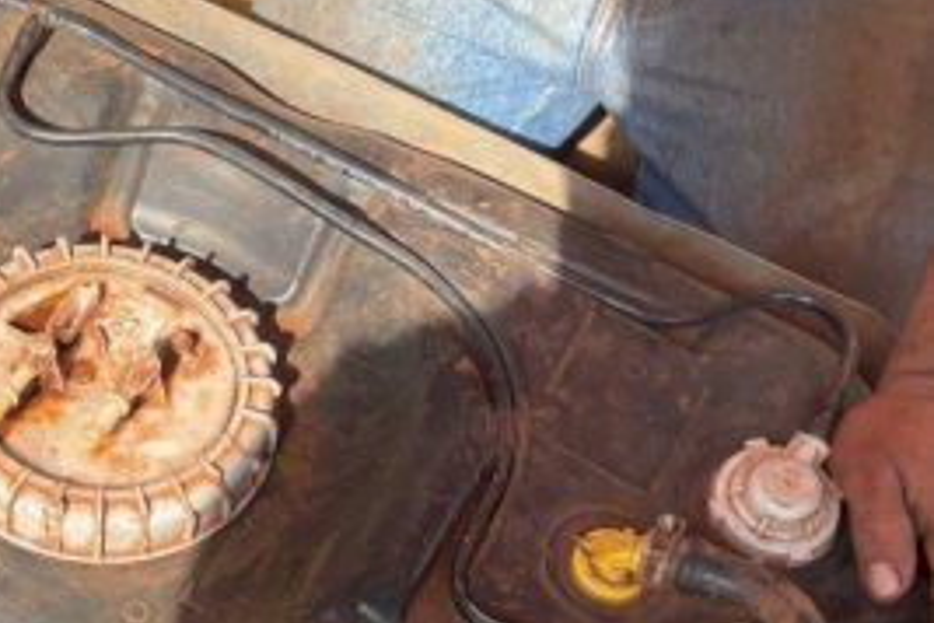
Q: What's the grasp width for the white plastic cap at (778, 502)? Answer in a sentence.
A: The span of the white plastic cap at (778, 502) from edge to edge is 0.05 m.
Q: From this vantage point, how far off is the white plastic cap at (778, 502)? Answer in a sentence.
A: The photo places the white plastic cap at (778, 502) at a depth of 1.22 m.
